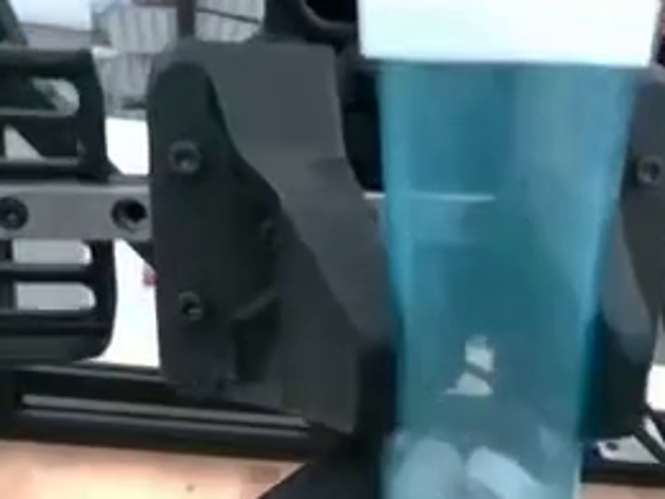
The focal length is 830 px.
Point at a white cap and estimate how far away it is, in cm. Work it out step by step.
Position in the image: (438, 16)
Opposite edges: (358, 14), (660, 19)
Apparent span = √((660 - 358)² + (19 - 14)²) = 302 px
Actual span ≈ 2.8 cm
Distance = focal length · actual span / apparent span = 830 · 2.8 / 302 = 7.7 cm
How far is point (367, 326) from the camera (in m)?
0.082
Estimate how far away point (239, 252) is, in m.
0.130
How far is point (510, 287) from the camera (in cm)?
7.9
